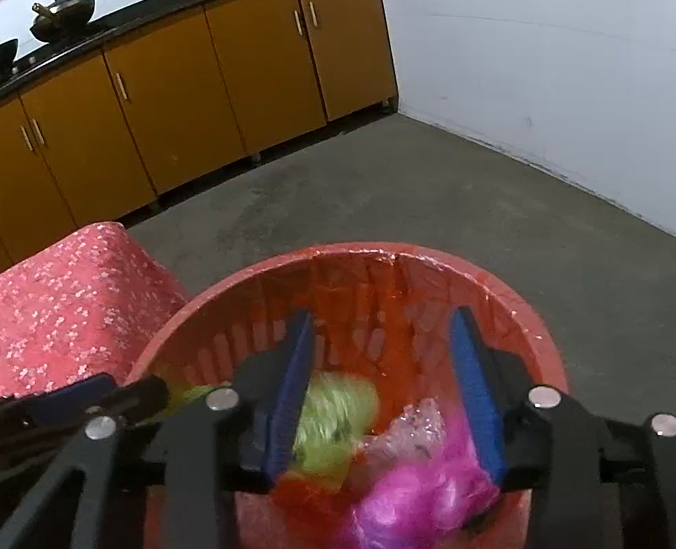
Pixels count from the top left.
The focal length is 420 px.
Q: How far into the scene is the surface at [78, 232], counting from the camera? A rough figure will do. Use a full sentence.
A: In camera coordinates, the surface at [78, 232] has a depth of 19 in.
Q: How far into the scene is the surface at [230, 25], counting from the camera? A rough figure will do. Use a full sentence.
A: In camera coordinates, the surface at [230, 25] has a depth of 54 in.
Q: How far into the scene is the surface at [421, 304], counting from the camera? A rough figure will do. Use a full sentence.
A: In camera coordinates, the surface at [421, 304] has a depth of 13 in.
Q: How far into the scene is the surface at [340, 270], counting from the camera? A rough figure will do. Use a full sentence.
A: In camera coordinates, the surface at [340, 270] has a depth of 13 in.
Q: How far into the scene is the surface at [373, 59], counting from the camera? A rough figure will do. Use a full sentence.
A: In camera coordinates, the surface at [373, 59] has a depth of 66 in.
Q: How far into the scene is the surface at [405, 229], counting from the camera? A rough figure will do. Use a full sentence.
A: In camera coordinates, the surface at [405, 229] has a depth of 47 in.
